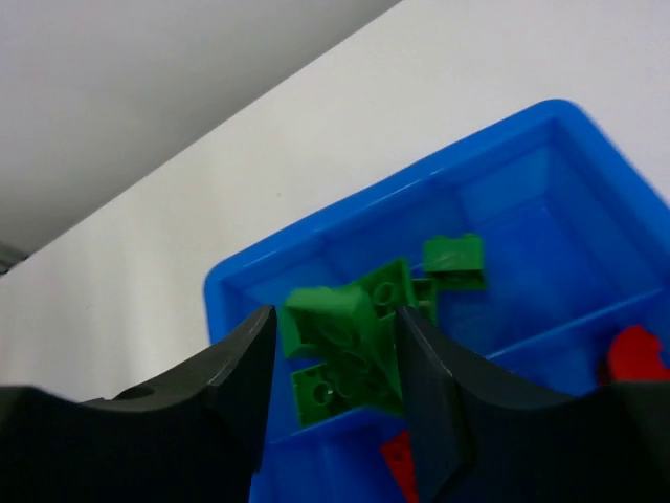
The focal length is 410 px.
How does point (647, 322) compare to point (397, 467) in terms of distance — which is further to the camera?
point (397, 467)

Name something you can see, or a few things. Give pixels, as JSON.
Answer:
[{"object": "green brick", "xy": [330, 314]}]

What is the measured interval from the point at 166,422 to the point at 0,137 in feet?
1.70

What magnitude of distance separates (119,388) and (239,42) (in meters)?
0.36

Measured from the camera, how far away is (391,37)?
36.7cm

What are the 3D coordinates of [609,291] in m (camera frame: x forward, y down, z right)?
(0.213, 0.018, 0.140)

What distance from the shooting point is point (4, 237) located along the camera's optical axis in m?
0.52

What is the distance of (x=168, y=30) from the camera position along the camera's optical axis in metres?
0.40

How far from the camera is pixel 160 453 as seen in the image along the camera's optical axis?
53 mm

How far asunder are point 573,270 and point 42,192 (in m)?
0.56

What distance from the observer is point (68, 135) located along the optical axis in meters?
0.45

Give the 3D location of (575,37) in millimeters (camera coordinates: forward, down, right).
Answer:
(293, -158, 167)

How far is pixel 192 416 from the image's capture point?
0.209 ft

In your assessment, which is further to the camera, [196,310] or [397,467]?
[196,310]

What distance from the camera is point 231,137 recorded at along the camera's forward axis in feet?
1.29

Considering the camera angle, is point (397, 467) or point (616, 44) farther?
point (616, 44)

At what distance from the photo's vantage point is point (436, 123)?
0.31 meters

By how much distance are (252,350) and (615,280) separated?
0.18 m
